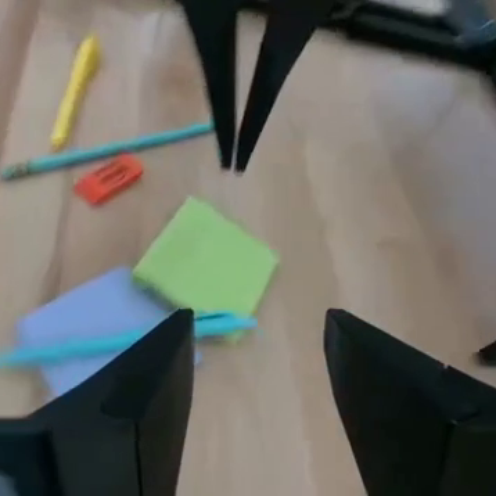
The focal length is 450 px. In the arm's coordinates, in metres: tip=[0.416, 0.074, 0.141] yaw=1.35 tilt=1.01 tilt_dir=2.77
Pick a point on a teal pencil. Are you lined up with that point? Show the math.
Teal pencil: at (64, 161)
Where the gripper would land if it went straight down: (167, 454)
Error right in the image ≈ -0.086 m
Error up in the image ≈ 0.182 m
Image right, in the arm's axes = (cos(yaw), sin(yaw)) = (cos(1.35), sin(1.35)) = (0.219, 0.976)
Image up, in the arm's axes = (-sin(yaw), cos(yaw)) = (-0.976, 0.219)
Move = error right × image right + error up × image up = -0.086 × (0.219, 0.976) + 0.182 × (-0.976, 0.219) = (-0.196, -0.044) m
New position = tip + move = (0.416, 0.074) + (-0.196, -0.044) = (0.220, 0.030) m
Length of the move = √((-0.196)² + (-0.044)²) = 0.201 m
Lined up (within 0.02 m)? 0.201 ≥ 0.02, so no
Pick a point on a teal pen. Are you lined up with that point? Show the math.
Teal pen: at (218, 323)
Where the gripper would land if it went straight down: (167, 454)
Error right in the image ≈ 0.022 m
Error up in the image ≈ 0.070 m
Image right, in the arm's axes = (cos(yaw), sin(yaw)) = (cos(1.35), sin(1.35)) = (0.219, 0.976)
Image up, in the arm's axes = (-sin(yaw), cos(yaw)) = (-0.976, 0.219)
Move = error right × image right + error up × image up = 0.022 × (0.219, 0.976) + 0.070 × (-0.976, 0.219) = (-0.064, 0.037) m
New position = tip + move = (0.416, 0.074) + (-0.064, 0.037) = (0.352, 0.111) m
Length of the move = √((-0.064)² + 0.037²) = 0.074 m
Lined up (within 0.02 m)? 0.074 ≥ 0.02, so no
